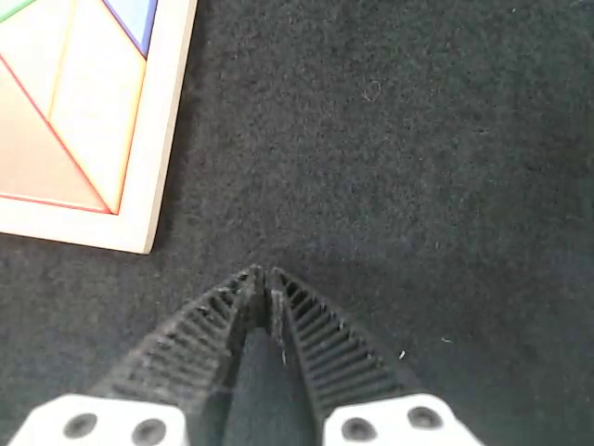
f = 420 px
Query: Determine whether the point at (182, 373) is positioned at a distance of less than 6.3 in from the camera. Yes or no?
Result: yes
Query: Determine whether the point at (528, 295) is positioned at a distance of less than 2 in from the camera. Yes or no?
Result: no
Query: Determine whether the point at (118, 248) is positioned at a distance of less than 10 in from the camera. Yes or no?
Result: yes
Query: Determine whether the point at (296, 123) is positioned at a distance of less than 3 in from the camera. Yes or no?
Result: no
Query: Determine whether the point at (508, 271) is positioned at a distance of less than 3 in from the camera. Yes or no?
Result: no
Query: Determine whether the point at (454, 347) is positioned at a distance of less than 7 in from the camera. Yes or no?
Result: yes
